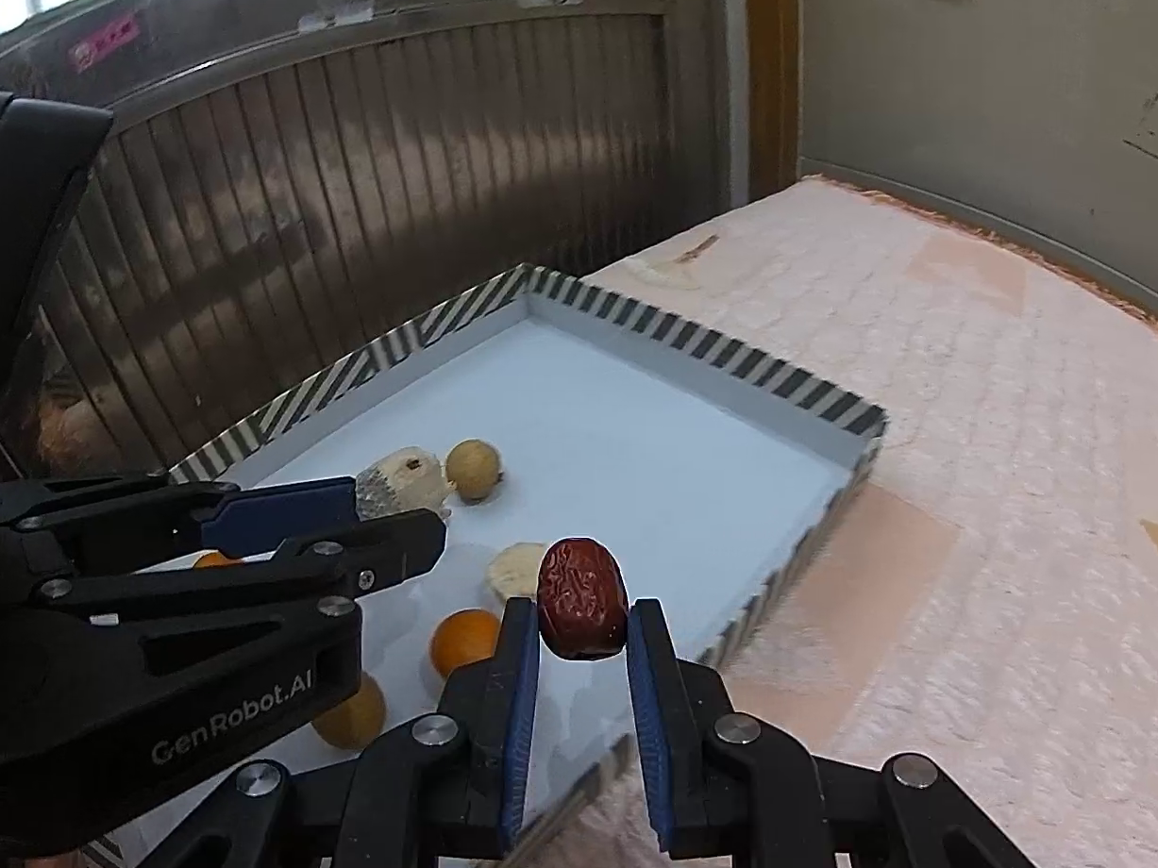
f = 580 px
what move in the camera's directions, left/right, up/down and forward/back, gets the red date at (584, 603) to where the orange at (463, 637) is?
left: 0.04 meters, then down: 0.02 meters, then forward: 0.04 meters
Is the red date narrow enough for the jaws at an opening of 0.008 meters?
no
